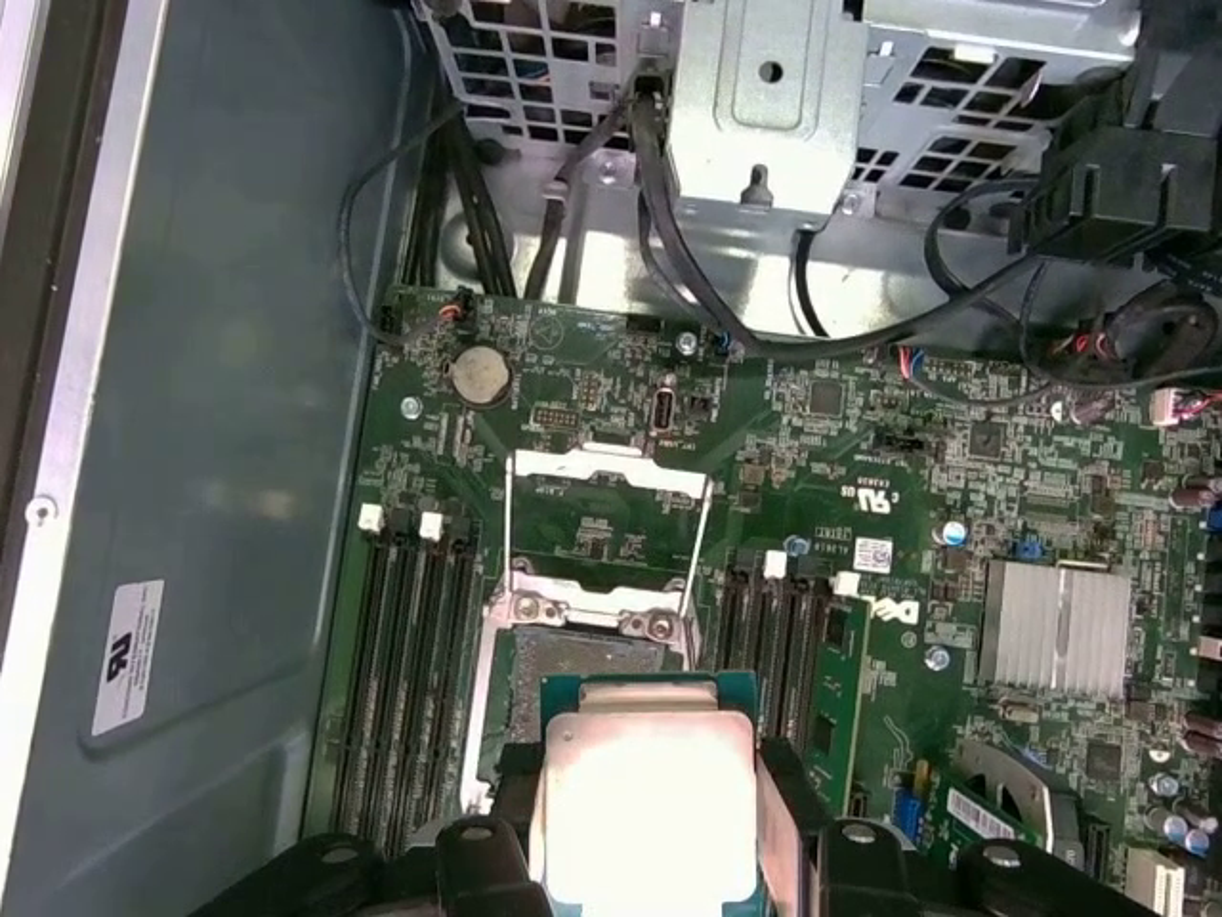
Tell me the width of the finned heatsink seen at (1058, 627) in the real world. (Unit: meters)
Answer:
Around 0.045 m.
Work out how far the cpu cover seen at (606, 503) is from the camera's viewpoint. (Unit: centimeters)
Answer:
Around 26.8 cm.
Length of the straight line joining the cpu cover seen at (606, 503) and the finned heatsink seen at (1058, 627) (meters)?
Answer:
Around 0.158 m.
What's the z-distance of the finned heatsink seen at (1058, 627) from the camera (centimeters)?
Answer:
Around 25.2 cm.
